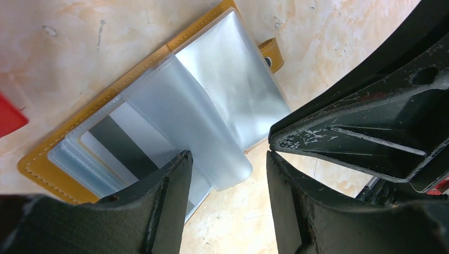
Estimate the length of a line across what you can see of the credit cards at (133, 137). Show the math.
Real size ≈ 3.2 cm
Endpoints: (108, 166), (148, 122)
Size in the image = √((148 - 108)² + (166 - 122)²) = 59 px
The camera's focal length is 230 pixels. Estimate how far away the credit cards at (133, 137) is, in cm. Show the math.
Distance = focal length · real size / size in the image = 230 · 3.2 / 59 = 12.5 cm
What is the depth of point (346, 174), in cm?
31.6
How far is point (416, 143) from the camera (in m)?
0.119
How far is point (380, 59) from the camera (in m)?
0.115
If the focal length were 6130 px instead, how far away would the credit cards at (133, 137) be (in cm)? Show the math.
Distance = focal length · real size / size in the image = 6130 · 3.2 / 59 = 332.5 cm
